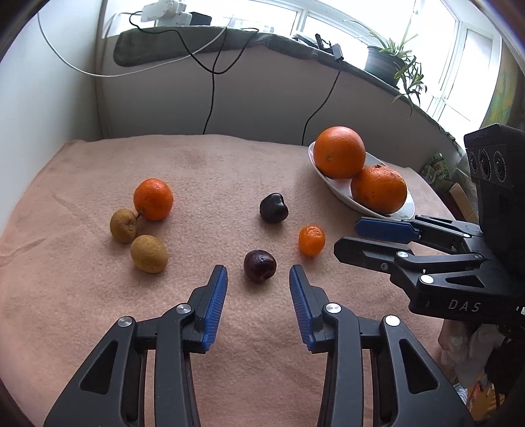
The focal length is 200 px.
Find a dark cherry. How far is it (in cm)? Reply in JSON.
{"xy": [260, 265], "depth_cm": 14.0}
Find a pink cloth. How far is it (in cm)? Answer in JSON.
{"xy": [230, 361], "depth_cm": 10.1}
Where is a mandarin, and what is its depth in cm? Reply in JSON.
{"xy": [153, 199], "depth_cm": 15.0}
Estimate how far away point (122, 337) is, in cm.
5.3
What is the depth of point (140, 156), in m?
0.22
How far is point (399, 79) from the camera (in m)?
0.39
